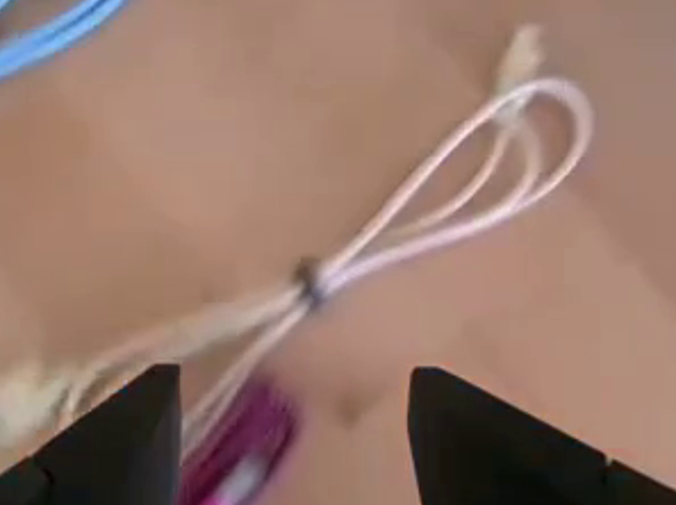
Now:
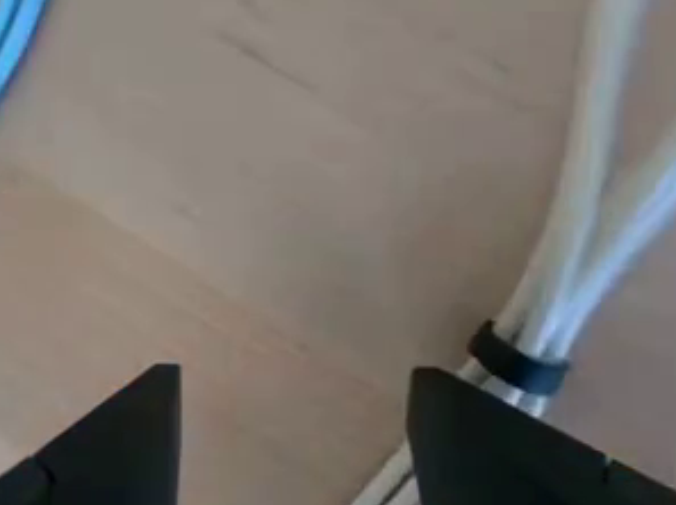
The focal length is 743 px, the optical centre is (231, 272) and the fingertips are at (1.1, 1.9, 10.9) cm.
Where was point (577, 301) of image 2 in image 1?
[351, 268]
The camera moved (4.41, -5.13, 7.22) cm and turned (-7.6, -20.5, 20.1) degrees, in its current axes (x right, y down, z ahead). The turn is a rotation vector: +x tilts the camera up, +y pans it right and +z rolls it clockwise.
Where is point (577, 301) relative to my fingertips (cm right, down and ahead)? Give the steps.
Same point in image 1: (351, 268)
Lens distortion: small
Corrected for the turn = (351, 268) rotated by (7.6, 20.5, -20.1) degrees = (623, 64)
Shift in y = 64 - 301 = -237 px
Pixels from centre = 64 - 272 = -208 px
Depth = (focal length * move down - pixels from centre * move ahead) / shift = (743 * (-5.13) - (-208) * 7.22) / (-237) = (-3811.59 - (-1501.76)) / (-237) = -2309.83 / (-237) = 9.7 cm
Right of the camera = (x - centre x) * depth / focal length = (577 - 231) * 9.7 / 743 = 4.5 cm
Down from the camera = (y - centre y) * depth / focal length = (301 - 272) * 9.7 / 743 = 0.4 cm
Offset = (right, down, depth) - fingertips = (4.5, 0.4, 9.7) - (1.1, 1.9, 10.9) = (3.4, -1.5, -1.2) cm
Would the fingertips close on that exact spot? maybe
